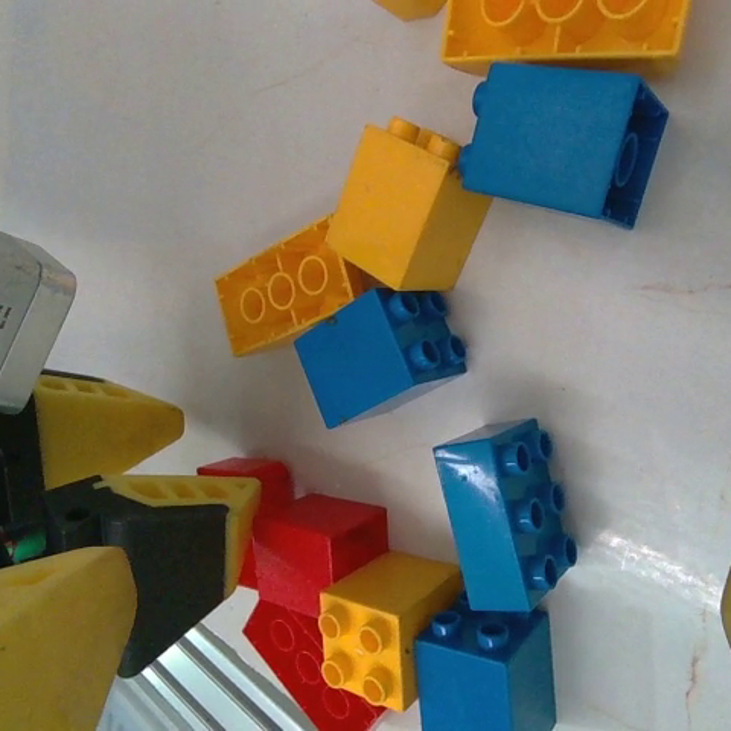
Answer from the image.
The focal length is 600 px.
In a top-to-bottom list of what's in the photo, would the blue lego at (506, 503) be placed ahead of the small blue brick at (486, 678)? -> yes
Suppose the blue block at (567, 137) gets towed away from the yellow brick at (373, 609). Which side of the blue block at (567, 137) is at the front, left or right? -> right
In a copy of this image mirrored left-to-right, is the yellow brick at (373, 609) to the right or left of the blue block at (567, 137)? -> right
